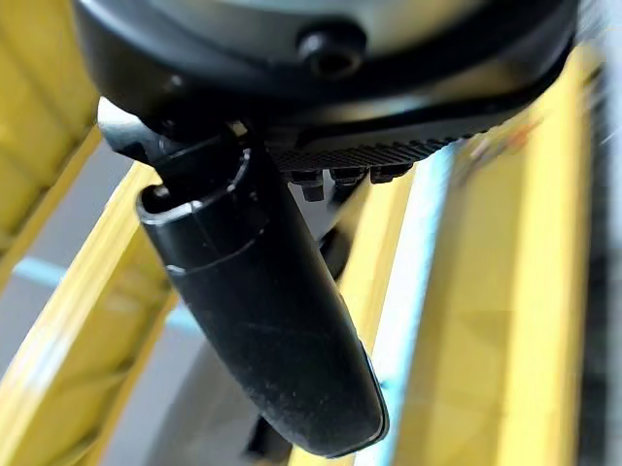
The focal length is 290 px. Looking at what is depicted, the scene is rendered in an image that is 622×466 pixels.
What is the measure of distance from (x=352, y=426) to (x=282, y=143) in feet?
0.25

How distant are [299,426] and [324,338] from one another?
0.096ft

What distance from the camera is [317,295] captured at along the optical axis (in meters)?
0.07

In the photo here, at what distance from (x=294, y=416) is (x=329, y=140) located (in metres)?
0.07

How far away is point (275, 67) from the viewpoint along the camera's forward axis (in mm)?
45

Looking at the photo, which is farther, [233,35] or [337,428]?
[337,428]

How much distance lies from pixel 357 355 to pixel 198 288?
4.5 centimetres

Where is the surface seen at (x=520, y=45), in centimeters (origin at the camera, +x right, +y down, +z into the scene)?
(3.2, -3.0, 4.4)

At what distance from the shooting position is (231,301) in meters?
0.06

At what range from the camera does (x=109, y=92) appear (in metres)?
0.05

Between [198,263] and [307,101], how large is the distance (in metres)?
0.04

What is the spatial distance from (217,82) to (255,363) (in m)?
0.06

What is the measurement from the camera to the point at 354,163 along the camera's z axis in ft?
0.25

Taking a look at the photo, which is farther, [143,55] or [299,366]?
[299,366]

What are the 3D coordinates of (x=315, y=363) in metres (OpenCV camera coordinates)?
(0.001, 0.029, 0.072)

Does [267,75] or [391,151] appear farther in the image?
[391,151]

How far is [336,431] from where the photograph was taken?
0.08m

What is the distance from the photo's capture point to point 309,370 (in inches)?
2.83

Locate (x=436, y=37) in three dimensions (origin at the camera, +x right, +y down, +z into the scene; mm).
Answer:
(18, -30, 43)

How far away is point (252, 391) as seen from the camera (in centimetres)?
7.3

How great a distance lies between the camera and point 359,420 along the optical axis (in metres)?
0.08
